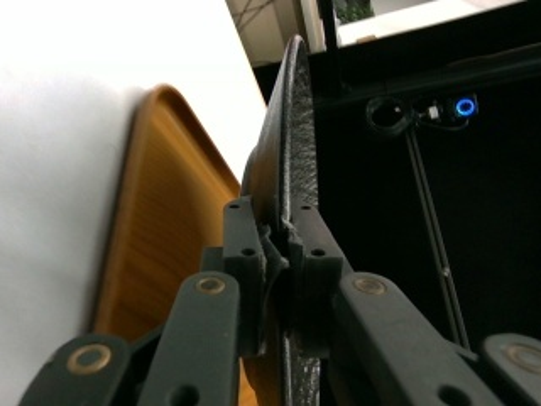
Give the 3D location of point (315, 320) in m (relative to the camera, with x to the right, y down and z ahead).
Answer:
(0.010, 0.026, 0.083)

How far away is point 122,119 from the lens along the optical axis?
0.18 metres

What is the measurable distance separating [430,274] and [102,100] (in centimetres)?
118.1

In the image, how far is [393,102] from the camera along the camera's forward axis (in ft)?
4.18

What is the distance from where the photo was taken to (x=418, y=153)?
1.29m

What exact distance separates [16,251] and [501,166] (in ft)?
4.75

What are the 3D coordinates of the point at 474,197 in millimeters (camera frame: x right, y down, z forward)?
(664, -20, 1266)

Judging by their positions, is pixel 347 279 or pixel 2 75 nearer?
pixel 347 279

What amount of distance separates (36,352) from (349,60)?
131.1 cm

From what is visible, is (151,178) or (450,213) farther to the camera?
(450,213)

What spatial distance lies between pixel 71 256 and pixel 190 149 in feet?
0.44

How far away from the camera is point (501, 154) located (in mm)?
1295

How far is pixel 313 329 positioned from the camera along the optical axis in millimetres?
83

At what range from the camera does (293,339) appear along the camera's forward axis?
89 mm

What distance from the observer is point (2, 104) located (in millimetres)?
118

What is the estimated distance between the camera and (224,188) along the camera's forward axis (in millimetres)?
314

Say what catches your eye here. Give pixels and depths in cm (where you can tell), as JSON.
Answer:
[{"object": "plate", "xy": [288, 142]}, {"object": "tray", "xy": [159, 222], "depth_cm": 20.2}]

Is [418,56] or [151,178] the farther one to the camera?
[418,56]
